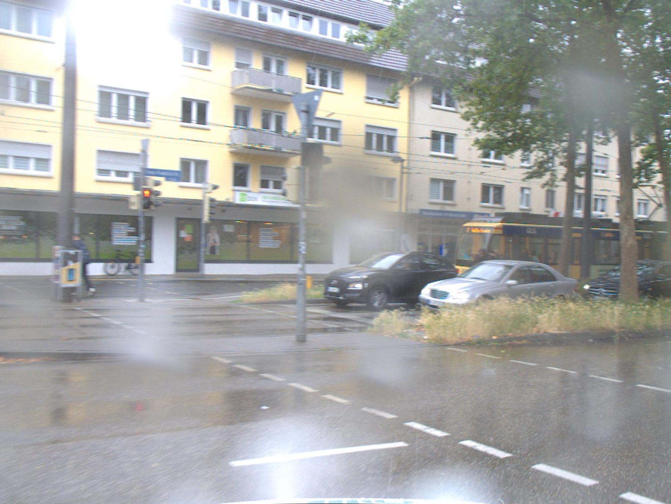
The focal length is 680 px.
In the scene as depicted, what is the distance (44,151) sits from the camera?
28.9m

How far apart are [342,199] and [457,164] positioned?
907 cm

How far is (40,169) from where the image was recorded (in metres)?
29.1

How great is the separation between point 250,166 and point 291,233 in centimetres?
405

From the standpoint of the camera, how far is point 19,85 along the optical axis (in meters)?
28.7

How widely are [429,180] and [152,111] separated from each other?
1747 centimetres

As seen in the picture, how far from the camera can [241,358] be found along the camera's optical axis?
9573 mm

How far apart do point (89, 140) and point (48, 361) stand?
75.8 feet

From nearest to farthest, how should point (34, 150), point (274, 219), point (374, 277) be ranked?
point (374, 277), point (34, 150), point (274, 219)

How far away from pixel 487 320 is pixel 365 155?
26.7m

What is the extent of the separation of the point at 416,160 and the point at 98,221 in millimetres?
19114

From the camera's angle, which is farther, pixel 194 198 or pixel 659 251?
pixel 659 251

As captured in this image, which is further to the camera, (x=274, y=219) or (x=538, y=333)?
(x=274, y=219)

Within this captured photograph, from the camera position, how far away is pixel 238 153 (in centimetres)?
3404

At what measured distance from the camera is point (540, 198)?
4713 cm

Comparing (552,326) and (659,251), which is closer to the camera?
(552,326)

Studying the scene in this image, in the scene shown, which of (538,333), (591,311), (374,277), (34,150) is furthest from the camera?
(34,150)

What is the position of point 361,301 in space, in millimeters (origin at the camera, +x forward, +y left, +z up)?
(17612, -668, -1224)

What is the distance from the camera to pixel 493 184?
146 ft

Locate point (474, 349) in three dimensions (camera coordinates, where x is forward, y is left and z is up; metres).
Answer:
(12.30, -2.53, -1.67)

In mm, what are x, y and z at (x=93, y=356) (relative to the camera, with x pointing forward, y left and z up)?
(9086, 3267, -1341)

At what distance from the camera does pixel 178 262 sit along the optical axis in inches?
1278

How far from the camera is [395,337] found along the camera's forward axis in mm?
12127
